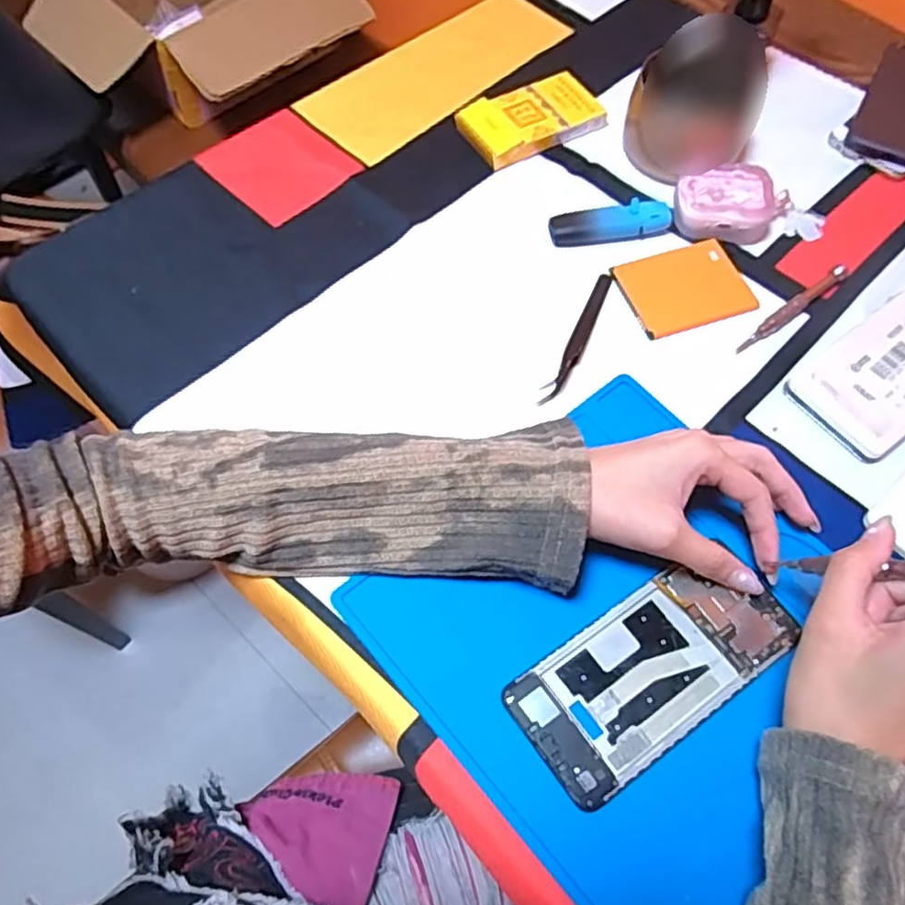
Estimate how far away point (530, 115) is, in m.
0.493
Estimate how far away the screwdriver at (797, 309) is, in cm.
43.6
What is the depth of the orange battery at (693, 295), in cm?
44.3
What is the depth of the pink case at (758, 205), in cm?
46.2
